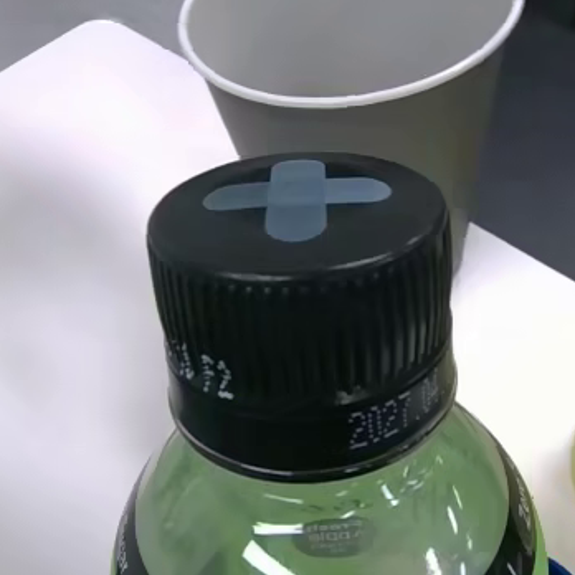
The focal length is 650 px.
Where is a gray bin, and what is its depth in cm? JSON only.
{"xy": [356, 58], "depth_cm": 52.3}
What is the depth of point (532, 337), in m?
0.51
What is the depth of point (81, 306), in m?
0.58
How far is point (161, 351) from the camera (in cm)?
54.3
